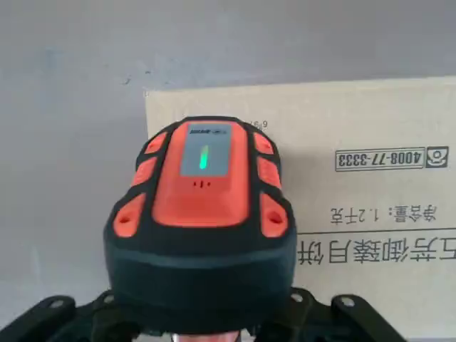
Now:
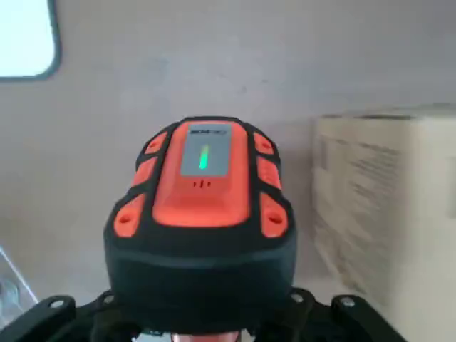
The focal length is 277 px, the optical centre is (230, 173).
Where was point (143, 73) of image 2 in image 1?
[33, 63]
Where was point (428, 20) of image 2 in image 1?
[297, 16]
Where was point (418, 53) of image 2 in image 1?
[291, 46]
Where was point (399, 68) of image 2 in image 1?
[274, 60]
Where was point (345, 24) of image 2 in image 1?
[220, 18]
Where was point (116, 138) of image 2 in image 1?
[11, 125]
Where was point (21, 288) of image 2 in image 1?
out of view
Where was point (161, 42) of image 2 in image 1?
[48, 33]
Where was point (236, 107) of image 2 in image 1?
[121, 97]
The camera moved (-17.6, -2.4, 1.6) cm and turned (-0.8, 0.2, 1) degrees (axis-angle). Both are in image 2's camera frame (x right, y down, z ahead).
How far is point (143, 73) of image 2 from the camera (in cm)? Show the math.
In image 1: (33, 63)
Lens distortion: small
With the camera's turn undone = (33, 63) rotated by (0.8, -0.2, -1) degrees = (28, 62)
Parallax in x = 28 − 143 = -115 px
Pixels from centre = 28 − 230 = -202 px
Depth = (focal length × move right − pixels from centre × move ahead) / parallax = (277 × (-17.6) − (-202) × 1.6) / (-115) = (-4875.2 − (-323.2)) / (-115) = -4552 / (-115) = 39.6 cm
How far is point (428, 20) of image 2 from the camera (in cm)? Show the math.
In image 1: (297, 16)
Lens distortion: small
With the camera's turn undone = (297, 16) rotated by (0.8, -0.2, -1) degrees = (294, 10)
Parallax in x = 294 − 428 = -134 px
Pixels from centre = 294 − 230 = 64 px
Depth = (focal length × move right − pixels from centre × move ahead) / parallax = (277 × (-17.6) − 64 × 1.6) / (-134) = (-4875.2 − 102.4) / (-134) = -4977.6 / (-134) = 37.1 cm
